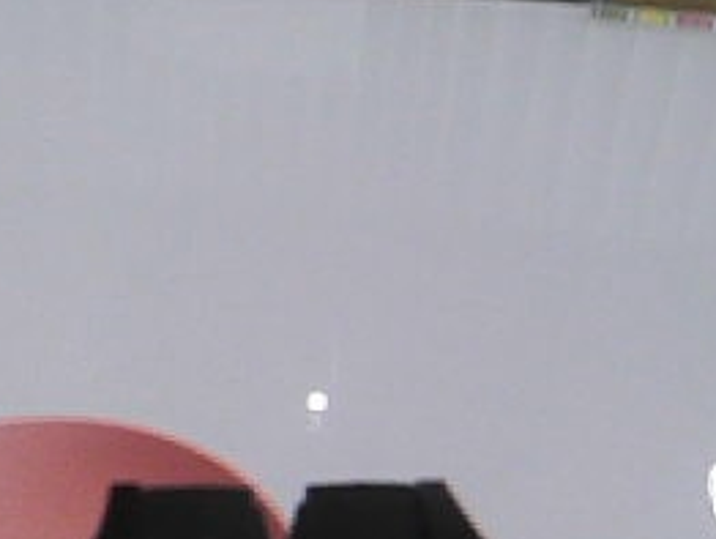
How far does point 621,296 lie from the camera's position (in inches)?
23.66

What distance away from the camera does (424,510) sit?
110 mm

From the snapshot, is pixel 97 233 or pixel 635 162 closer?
pixel 97 233

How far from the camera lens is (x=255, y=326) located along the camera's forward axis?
54.5 centimetres

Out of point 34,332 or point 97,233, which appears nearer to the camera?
point 34,332

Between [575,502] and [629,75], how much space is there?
42.3cm

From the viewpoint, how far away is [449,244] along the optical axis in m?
0.626

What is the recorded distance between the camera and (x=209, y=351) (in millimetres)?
526

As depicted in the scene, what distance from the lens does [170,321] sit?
54.2 cm

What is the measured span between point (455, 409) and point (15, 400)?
0.537 ft

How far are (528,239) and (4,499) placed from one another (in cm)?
32.3

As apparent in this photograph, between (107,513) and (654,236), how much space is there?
22.37 inches

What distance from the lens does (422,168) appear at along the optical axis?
691 mm

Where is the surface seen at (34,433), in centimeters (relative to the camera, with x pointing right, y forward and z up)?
(-9.3, 38.2, -4.7)

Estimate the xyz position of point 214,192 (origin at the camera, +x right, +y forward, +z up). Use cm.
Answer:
(-6.9, 64.2, 3.7)

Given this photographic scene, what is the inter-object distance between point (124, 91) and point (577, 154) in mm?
248

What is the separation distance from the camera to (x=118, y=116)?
0.705 m

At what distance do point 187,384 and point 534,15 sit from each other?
19.49 inches

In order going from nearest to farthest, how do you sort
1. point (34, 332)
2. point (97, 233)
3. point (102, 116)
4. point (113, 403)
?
1. point (113, 403)
2. point (34, 332)
3. point (97, 233)
4. point (102, 116)

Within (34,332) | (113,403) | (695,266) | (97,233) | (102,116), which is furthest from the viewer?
(102,116)

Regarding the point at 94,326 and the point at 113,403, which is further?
the point at 94,326

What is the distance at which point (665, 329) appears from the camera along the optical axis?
582mm

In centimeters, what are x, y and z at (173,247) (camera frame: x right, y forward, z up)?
(-8.2, 59.4, 1.0)
